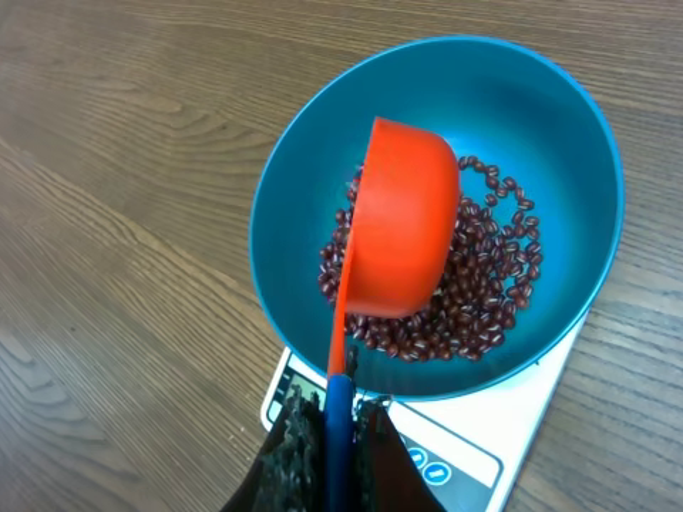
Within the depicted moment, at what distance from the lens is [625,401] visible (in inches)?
9.15

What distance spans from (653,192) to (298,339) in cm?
21.2

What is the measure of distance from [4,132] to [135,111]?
9.76 inches

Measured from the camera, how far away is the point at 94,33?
1.879 ft

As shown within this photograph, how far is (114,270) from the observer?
0.43 metres

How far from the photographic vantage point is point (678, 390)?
8.83 inches

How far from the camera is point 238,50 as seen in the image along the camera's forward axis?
0.44 meters

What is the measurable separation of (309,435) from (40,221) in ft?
1.79

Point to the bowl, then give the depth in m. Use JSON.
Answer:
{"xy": [522, 98], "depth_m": 0.218}

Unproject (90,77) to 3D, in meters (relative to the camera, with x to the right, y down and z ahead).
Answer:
(-0.298, -0.212, 0.548)

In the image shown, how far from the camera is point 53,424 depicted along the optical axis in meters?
0.41

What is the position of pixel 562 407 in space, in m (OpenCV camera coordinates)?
(0.118, 0.081, 0.244)

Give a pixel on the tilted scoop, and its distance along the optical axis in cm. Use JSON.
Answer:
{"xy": [394, 221], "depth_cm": 13.4}

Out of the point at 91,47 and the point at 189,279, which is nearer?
the point at 189,279

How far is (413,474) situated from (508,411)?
0.19 m

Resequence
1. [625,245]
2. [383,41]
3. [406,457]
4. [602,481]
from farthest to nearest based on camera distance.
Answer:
[383,41], [625,245], [602,481], [406,457]

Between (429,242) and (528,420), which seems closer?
(429,242)

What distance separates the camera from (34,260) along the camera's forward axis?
490 mm

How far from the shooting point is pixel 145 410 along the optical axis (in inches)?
14.48
